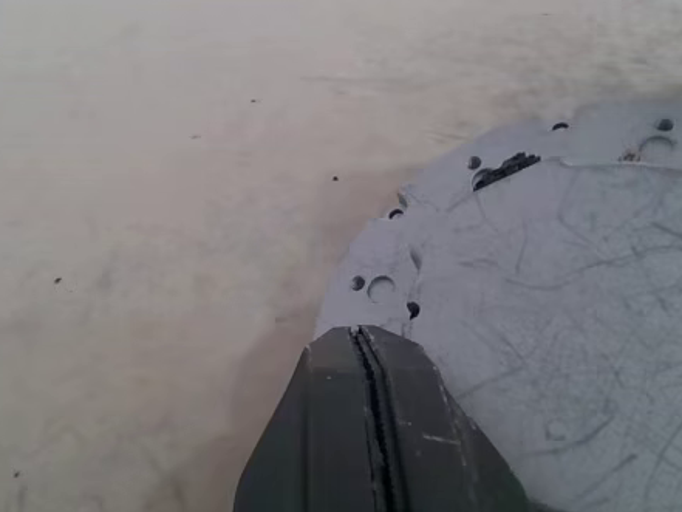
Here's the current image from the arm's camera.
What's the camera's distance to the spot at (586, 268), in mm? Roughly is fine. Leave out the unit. 106
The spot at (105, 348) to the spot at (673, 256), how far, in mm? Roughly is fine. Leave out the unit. 111
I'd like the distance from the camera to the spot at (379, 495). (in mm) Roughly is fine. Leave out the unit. 60
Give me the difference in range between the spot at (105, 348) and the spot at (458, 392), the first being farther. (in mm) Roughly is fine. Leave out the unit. 34
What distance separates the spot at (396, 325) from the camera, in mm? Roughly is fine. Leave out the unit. 106
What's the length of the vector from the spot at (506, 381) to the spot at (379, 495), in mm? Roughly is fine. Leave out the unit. 41
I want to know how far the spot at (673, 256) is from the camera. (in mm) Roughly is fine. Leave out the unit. 104
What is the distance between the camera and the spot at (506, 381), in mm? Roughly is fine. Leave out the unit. 95
